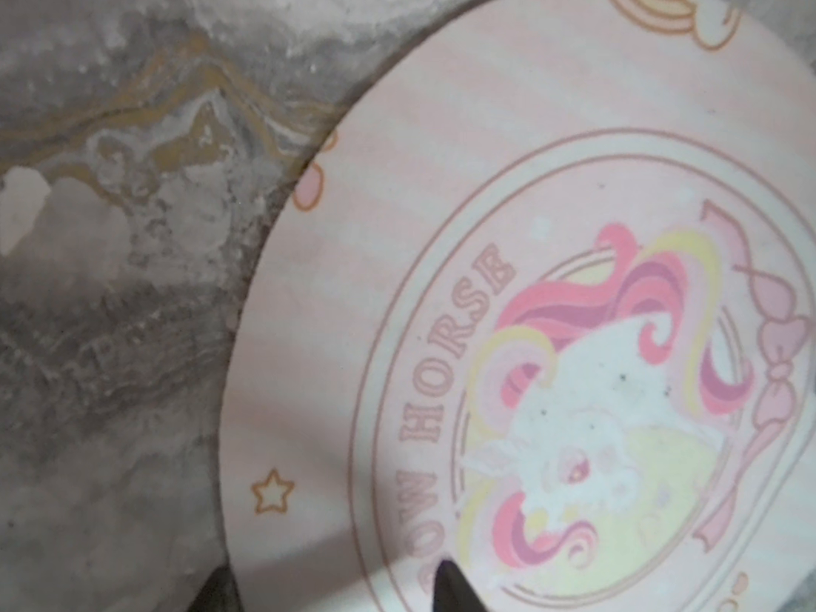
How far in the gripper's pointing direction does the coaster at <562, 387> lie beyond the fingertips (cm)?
2.3 centimetres.
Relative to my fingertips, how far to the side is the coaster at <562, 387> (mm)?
Right: 47 millimetres.
